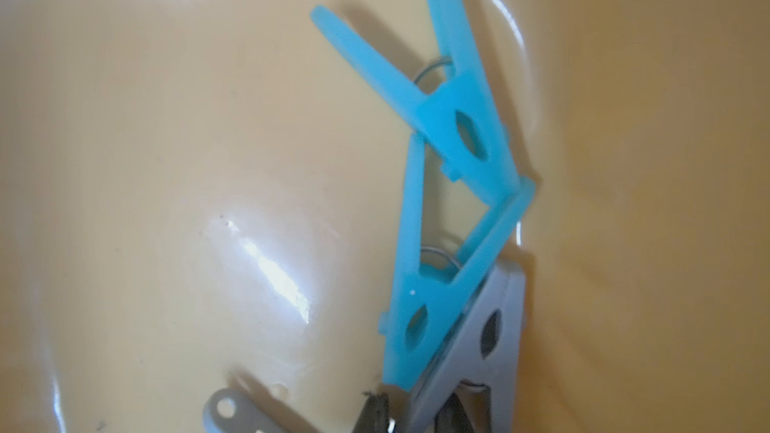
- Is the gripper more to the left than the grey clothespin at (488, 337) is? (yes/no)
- yes
